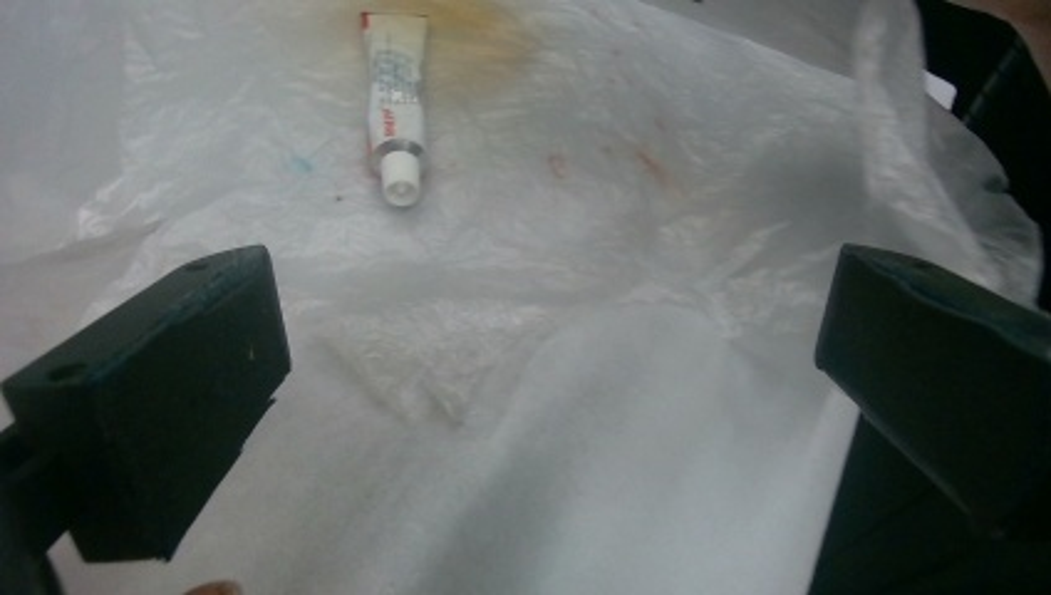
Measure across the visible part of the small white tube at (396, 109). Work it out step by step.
True span ≈ 2.1 cm
Opposite edges: (370, 109), (422, 109)
Span in the image = 422 - 370 = 52 px
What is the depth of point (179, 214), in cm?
18.8
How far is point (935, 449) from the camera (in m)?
0.065
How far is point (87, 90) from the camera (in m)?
0.210
